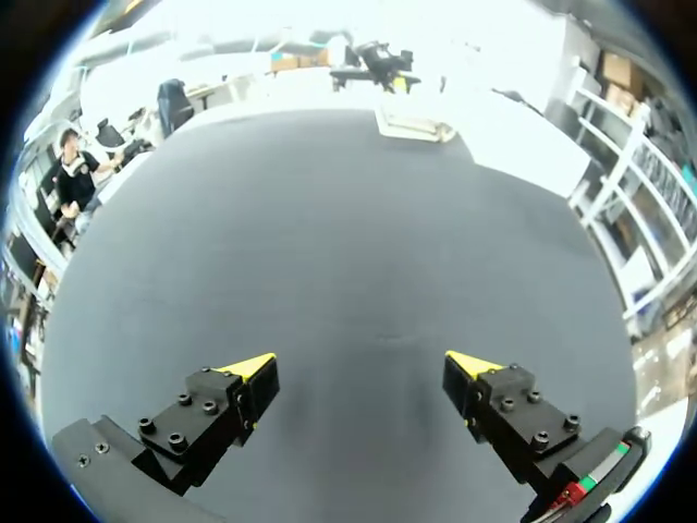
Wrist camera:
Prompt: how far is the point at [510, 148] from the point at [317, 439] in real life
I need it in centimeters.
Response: It comes to 58.1 cm.

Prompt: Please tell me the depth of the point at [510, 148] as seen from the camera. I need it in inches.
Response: Its depth is about 14.6 in.

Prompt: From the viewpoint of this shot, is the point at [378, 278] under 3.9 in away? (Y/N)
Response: N.

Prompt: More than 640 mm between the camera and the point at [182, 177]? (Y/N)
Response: N.

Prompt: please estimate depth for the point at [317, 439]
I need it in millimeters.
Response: 150 mm.

